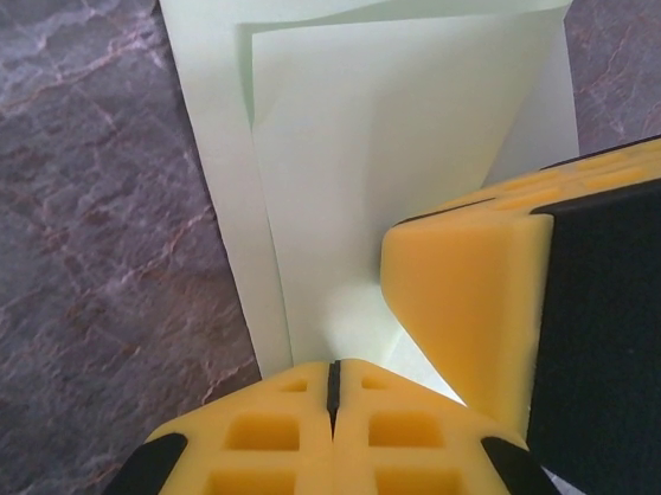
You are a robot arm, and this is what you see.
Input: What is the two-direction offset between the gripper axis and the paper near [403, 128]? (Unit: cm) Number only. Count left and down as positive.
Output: (-1.4, -4.6)
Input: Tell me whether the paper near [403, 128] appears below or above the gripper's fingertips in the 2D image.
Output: above
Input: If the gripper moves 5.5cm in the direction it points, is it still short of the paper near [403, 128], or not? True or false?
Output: false
